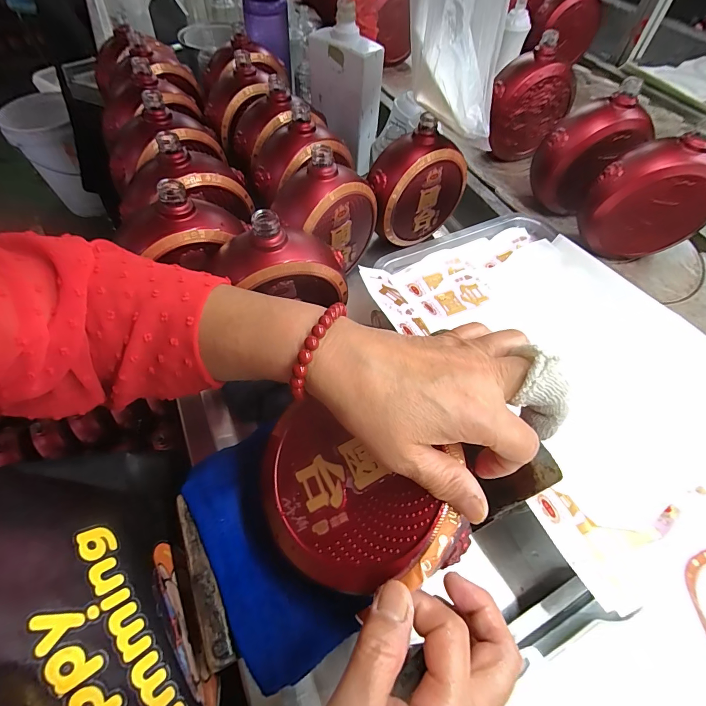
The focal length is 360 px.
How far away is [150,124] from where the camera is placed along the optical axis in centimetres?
41.3

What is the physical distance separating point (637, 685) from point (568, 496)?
5.10 inches

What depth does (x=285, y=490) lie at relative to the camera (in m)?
0.232

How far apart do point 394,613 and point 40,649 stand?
0.163 metres

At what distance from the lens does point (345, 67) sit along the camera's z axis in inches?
19.60

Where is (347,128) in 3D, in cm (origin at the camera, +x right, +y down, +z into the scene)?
(-0.9, -34.8, 55.8)

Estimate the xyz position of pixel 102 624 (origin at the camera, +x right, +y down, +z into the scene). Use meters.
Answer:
(-0.130, 0.141, 0.188)

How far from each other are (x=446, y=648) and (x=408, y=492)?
0.072 metres

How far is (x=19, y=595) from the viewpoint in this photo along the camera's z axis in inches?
6.58

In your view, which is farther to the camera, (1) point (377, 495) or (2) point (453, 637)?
(1) point (377, 495)

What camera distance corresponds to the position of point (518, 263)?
44.3 cm

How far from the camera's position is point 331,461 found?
231 millimetres

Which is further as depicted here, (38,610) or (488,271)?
(488,271)

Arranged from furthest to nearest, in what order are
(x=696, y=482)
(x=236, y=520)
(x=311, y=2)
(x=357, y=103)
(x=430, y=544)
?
1. (x=311, y=2)
2. (x=357, y=103)
3. (x=696, y=482)
4. (x=236, y=520)
5. (x=430, y=544)

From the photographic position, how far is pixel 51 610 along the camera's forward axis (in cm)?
17.4

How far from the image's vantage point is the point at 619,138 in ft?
1.449

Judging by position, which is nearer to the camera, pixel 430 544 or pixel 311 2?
pixel 430 544

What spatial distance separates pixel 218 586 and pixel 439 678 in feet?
0.524

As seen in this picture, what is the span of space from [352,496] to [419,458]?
59 mm

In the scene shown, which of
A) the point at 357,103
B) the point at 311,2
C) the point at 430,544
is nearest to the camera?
the point at 430,544

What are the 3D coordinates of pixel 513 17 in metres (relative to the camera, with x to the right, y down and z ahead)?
(0.296, -0.620, 0.666)

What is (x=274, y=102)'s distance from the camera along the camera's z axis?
0.458 meters

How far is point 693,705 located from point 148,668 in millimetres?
353
